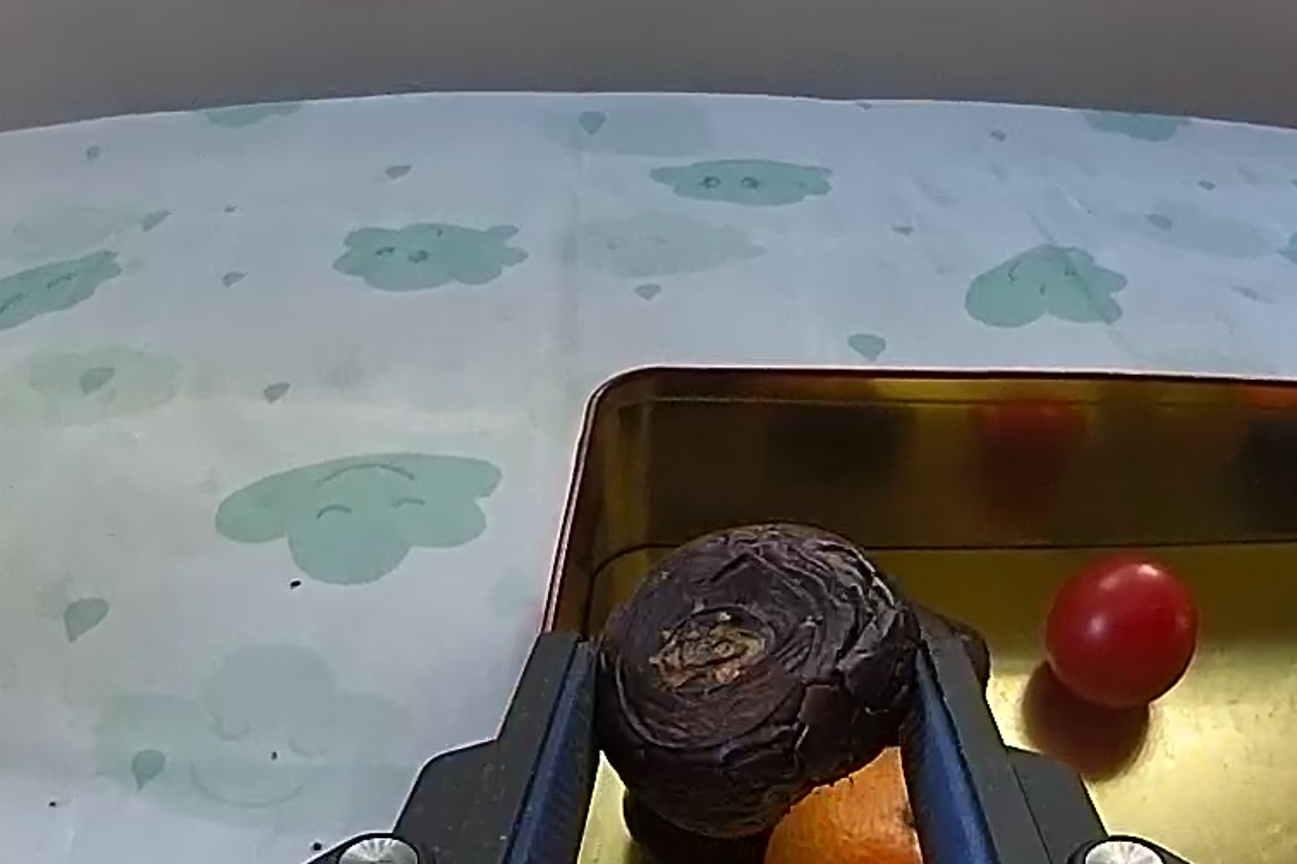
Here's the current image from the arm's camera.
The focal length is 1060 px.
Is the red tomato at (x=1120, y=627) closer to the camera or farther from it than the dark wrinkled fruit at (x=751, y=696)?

Farther.

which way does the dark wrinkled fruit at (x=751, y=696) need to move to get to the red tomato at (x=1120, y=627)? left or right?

Right.

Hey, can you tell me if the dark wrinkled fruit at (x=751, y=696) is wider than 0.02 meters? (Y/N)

Y.

